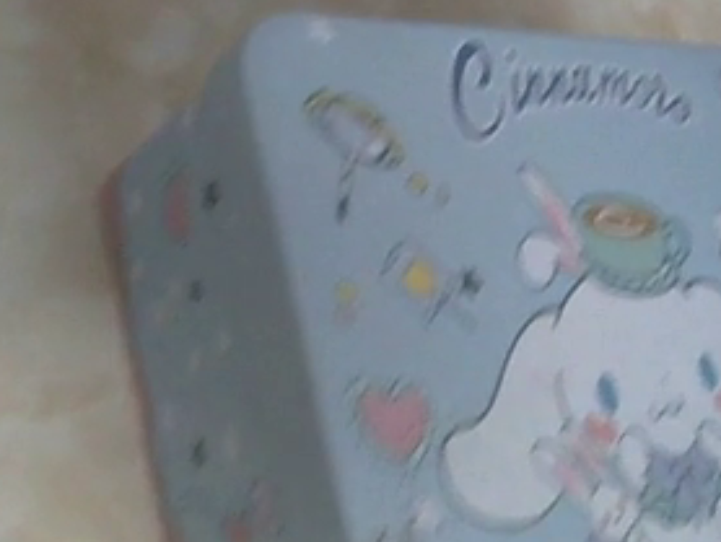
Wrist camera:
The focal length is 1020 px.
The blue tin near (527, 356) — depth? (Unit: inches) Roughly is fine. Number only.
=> 8
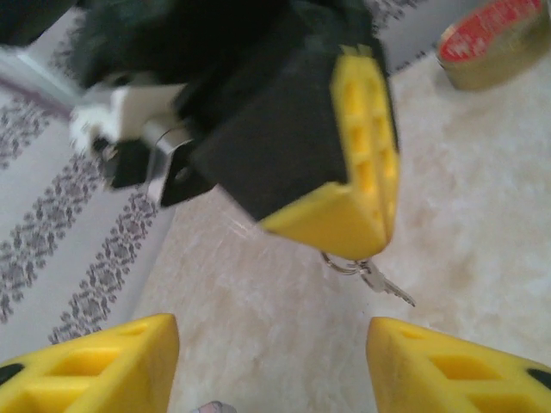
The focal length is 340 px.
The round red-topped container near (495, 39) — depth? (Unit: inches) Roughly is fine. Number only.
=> 13
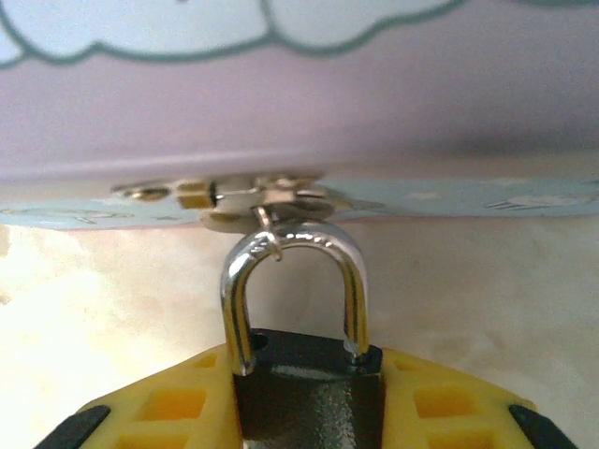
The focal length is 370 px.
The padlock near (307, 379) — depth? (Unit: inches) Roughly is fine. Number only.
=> 3
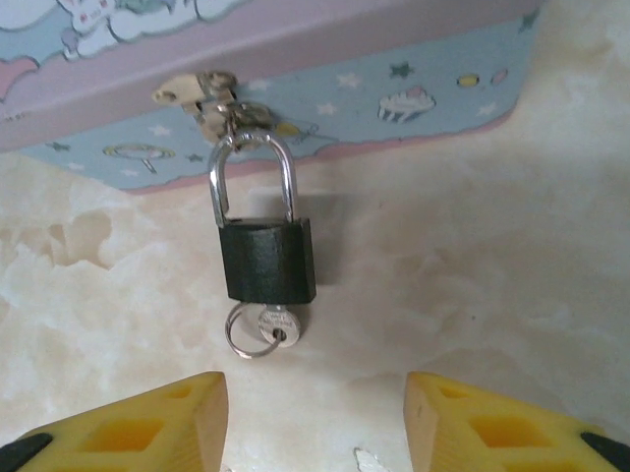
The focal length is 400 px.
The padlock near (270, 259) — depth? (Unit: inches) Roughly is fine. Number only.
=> 5
